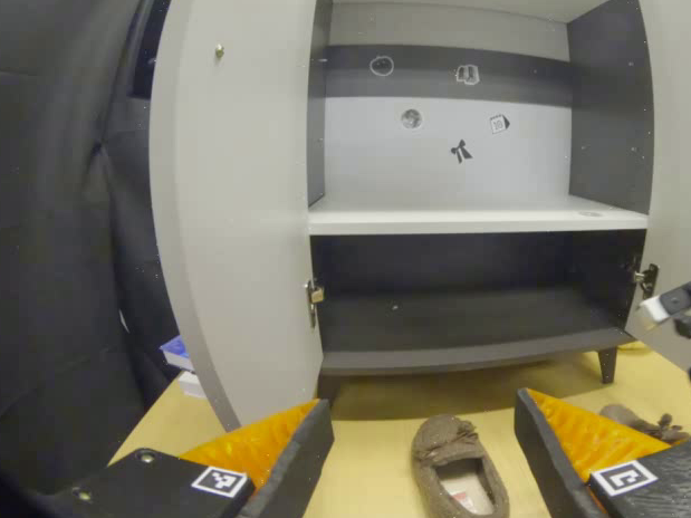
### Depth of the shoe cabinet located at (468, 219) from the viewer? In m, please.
Its depth is about 0.389 m.

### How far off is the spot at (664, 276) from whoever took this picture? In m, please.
Roughly 0.335 m.

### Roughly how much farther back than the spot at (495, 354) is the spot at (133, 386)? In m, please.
by 0.318 m

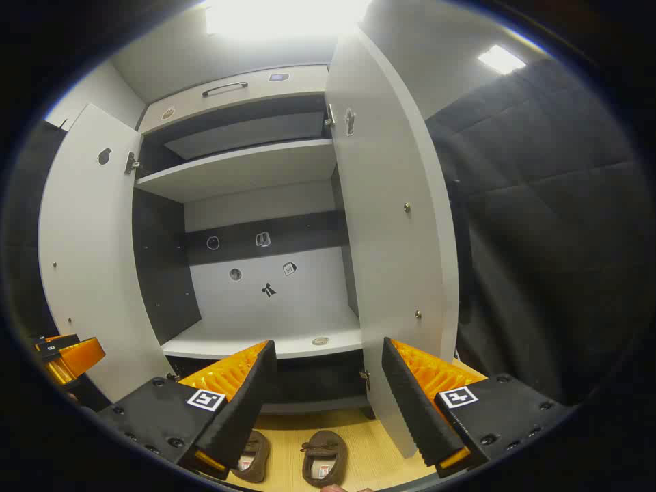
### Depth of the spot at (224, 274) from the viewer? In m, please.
Its depth is about 0.620 m.

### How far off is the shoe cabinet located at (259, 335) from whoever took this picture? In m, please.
Roughly 0.454 m.

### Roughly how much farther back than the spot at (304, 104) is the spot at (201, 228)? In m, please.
by 0.172 m

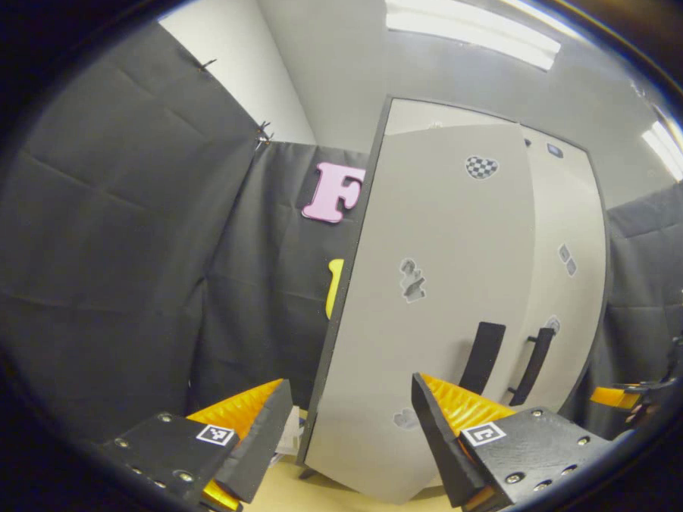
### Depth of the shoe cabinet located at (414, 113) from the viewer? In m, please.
Its depth is about 0.452 m.

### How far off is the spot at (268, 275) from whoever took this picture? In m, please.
Roughly 0.947 m.

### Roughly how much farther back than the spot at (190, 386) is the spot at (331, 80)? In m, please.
by 0.679 m

